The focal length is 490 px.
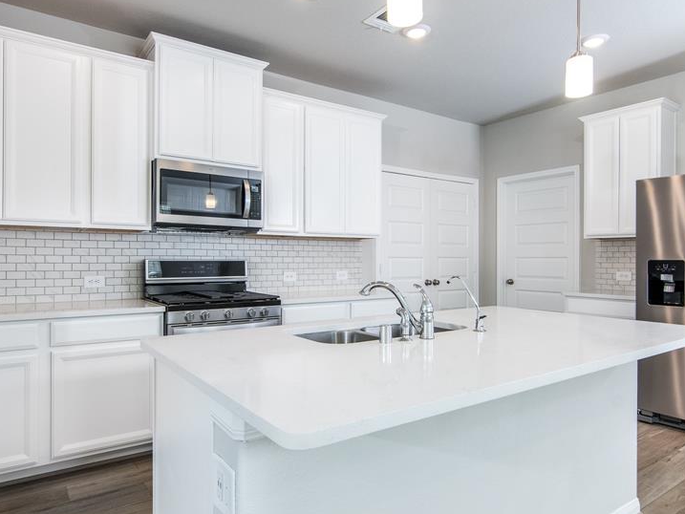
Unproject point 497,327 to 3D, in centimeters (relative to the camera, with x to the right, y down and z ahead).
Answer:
(70, 32, 221)

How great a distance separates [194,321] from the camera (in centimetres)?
297

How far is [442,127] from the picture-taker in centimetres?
537

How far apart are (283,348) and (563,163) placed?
429 cm

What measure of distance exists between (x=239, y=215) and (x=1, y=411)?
178 cm

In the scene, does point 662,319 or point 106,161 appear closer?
point 106,161

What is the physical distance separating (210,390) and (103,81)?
8.44ft

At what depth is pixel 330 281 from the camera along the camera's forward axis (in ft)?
14.7

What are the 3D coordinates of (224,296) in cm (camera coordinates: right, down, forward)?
(-80, 27, 329)

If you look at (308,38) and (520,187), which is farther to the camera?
(520,187)

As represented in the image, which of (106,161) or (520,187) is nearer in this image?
(106,161)

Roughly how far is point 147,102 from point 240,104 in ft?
2.04

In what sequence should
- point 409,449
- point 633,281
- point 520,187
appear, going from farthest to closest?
1. point 520,187
2. point 633,281
3. point 409,449

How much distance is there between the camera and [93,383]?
270 cm

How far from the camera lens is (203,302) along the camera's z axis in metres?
3.02

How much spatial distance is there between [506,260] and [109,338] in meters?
4.24

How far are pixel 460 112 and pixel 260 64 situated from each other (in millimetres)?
2539

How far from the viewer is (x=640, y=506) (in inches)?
94.3

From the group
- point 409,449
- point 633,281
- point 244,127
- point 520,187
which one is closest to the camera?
point 409,449

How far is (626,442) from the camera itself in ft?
7.48

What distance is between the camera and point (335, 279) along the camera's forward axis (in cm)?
450

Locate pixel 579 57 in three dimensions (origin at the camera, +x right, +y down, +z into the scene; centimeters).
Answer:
(98, -82, 202)

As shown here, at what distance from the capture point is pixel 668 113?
4007 millimetres
